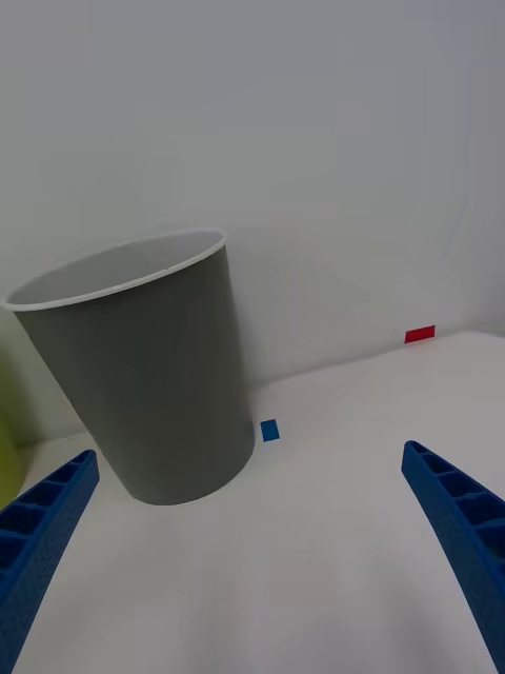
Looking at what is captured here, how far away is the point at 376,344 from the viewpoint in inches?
22.85

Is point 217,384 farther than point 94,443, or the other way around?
point 94,443

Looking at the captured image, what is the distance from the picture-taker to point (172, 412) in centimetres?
35.4

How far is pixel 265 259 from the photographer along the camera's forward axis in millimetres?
503

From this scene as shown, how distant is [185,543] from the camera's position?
36.2 centimetres

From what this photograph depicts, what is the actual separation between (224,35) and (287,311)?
11.99 inches

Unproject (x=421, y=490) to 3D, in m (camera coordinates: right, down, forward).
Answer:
(0.056, 0.050, 0.134)

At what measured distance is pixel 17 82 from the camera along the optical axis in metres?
0.39

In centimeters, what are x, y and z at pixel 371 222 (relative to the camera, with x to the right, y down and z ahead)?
(14.8, -14.1, 50.3)

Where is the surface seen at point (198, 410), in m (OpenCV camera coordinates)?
(-0.047, 0.064, 0.366)

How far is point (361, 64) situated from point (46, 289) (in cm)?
39.8

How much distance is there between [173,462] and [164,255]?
0.746ft

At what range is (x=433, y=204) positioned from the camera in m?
0.50

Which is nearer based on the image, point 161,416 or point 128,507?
point 161,416

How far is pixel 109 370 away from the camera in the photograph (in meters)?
0.32

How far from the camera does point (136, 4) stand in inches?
14.85

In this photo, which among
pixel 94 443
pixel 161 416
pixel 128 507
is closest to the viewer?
pixel 161 416

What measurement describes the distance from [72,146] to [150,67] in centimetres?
11.2

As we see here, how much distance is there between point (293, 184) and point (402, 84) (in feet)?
0.50

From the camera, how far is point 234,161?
45.0cm

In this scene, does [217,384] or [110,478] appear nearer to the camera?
[217,384]

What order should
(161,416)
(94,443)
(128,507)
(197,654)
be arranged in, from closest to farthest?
(197,654) → (161,416) → (128,507) → (94,443)

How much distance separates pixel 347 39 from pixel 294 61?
5.8 centimetres
